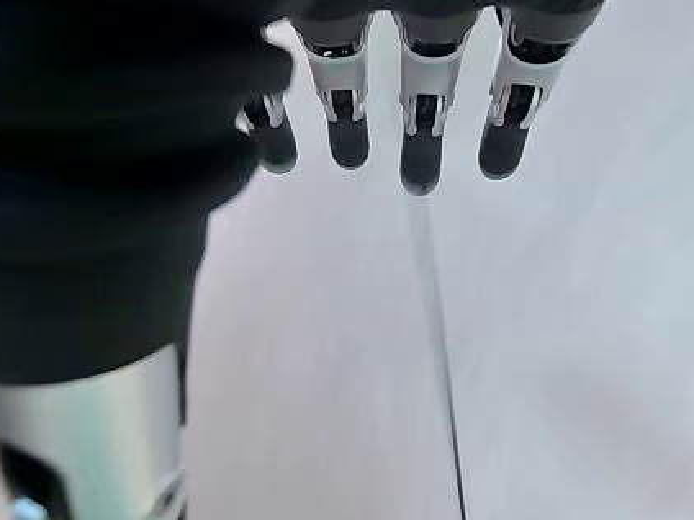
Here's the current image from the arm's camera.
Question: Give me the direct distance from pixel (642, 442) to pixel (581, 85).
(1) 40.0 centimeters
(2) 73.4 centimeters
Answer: 1

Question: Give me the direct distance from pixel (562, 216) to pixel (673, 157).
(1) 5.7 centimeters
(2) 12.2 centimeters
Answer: 2

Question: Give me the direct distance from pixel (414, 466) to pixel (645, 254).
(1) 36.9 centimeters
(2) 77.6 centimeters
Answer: 1

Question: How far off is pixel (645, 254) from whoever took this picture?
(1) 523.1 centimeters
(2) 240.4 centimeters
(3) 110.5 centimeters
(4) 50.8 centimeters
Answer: 4

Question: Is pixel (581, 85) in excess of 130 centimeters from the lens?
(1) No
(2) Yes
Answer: 1

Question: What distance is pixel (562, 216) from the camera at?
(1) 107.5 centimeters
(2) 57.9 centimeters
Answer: 2

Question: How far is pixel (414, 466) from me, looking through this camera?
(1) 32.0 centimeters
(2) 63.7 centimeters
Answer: 2

